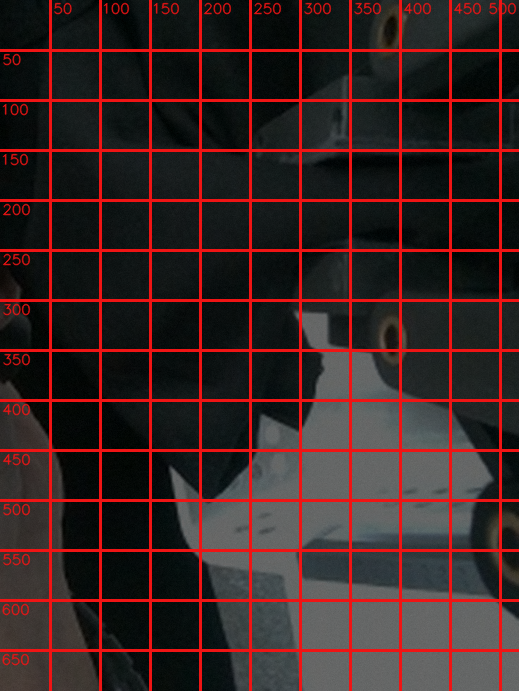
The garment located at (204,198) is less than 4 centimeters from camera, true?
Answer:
no
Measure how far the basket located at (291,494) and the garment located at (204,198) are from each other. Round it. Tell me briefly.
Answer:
24 centimeters
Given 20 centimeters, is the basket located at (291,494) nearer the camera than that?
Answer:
no
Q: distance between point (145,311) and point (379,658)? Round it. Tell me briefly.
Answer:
Looks like 29 centimeters.
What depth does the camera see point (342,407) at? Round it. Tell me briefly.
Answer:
It's 30 centimeters away.
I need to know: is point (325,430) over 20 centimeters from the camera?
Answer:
yes
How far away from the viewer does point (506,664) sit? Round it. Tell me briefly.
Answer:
I'd say 28 centimeters.
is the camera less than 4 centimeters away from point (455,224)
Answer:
no
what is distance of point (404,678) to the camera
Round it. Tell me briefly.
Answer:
Maybe 31 centimeters.
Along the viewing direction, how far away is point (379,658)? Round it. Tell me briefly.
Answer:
Its depth is about 32 centimeters.
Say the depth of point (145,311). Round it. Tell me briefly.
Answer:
Around 10 centimeters.
